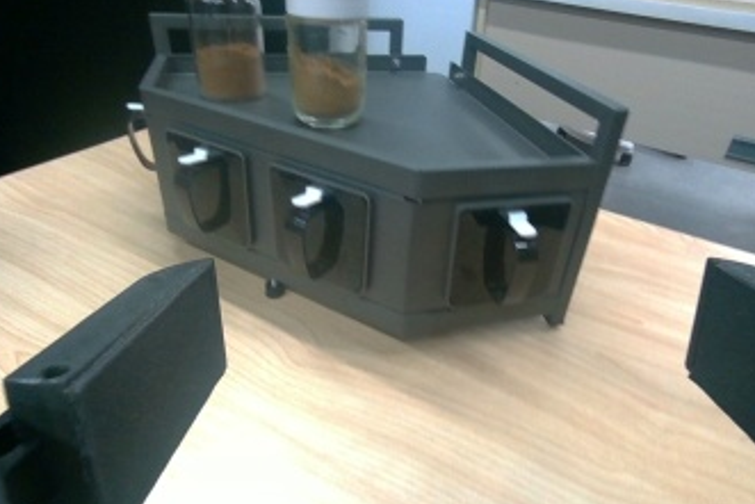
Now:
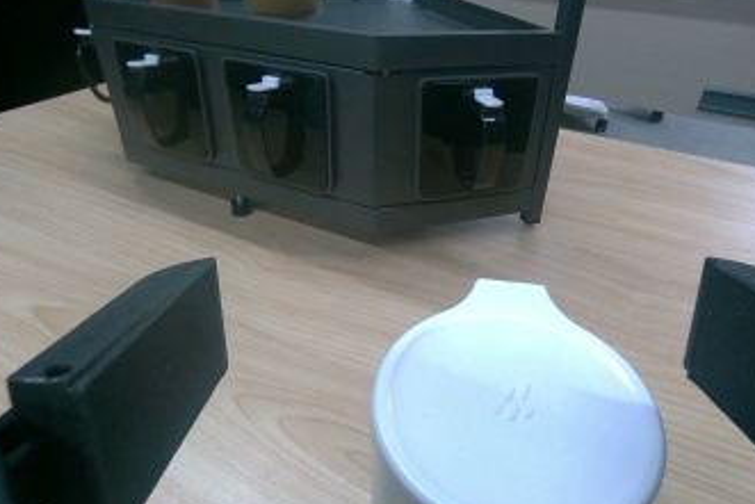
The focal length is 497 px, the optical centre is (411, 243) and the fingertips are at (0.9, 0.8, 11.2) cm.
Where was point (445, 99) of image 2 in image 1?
[480, 221]
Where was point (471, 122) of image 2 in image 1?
[503, 240]
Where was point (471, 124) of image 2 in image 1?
[503, 241]
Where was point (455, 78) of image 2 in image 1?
[491, 205]
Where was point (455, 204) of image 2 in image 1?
[482, 311]
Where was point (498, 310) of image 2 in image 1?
out of view
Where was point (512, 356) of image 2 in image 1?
out of view
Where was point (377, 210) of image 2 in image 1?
[406, 316]
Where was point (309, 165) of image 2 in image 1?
[344, 269]
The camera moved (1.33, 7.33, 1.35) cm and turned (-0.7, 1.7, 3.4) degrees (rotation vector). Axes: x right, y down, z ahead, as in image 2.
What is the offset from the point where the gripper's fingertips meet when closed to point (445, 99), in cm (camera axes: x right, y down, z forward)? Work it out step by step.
Same point in image 1: (480, 221)
Lens distortion: small
Corrected for the turn = (480, 221) rotated by (0.7, -1.7, -3.4) degrees = (463, 211)
Shift in y = 211 - 99 = 112 px
Pixels from centre = 211 - 243 = -32 px
Depth = (focal length * move down - pixels from centre * move ahead) / shift = (497 * 7.33 - (-32) * 1.35) / 112 = (3643.01 - (-43.2)) / 112 = 3686.21 / 112 = 32.9 cm
Right of the camera = (x - centre x) * depth / focal length = (445 - 411) * 32.9 / 497 = 2.3 cm
Down from the camera = (y - centre y) * depth / focal length = (99 - 243) * 32.9 / 497 = -9.5 cm
Offset = (right, down, depth) - fingertips = (2.3, -9.5, 32.9) - (0.9, 0.8, 11.2) = (1.4, -10.3, 21.7) cm
Between the fingers? no
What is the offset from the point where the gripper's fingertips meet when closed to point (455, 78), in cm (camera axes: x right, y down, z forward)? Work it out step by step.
Same point in image 1: (491, 205)
Lens distortion: small
Corrected for the turn = (491, 205) rotated by (0.7, -1.7, -3.4) degrees = (473, 195)
Shift in y = 195 - 78 = 117 px
Pixels from centre = 195 - 243 = -48 px
Depth = (focal length * move down - pixels from centre * move ahead) / shift = (497 * 7.33 - (-48) * 1.35) / 117 = (3643.01 - (-64.8)) / 117 = 3707.81 / 117 = 31.7 cm
Right of the camera = (x - centre x) * depth / focal length = (455 - 411) * 31.7 / 497 = 2.8 cm
Down from the camera = (y - centre y) * depth / focal length = (78 - 243) * 31.7 / 497 = -10.5 cm
Offset = (right, down, depth) - fingertips = (2.8, -10.5, 31.7) - (0.9, 0.8, 11.2) = (1.9, -11.3, 20.5) cm
Between the fingers? no
